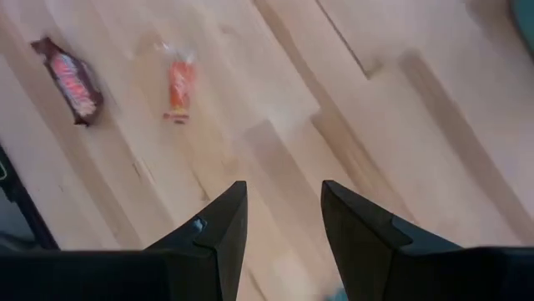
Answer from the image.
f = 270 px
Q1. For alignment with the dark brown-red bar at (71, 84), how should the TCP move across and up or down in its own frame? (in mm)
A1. Left: 194 mm; up: 23 mm

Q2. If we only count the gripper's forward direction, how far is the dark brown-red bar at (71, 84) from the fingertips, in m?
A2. Approx. 0.164 m

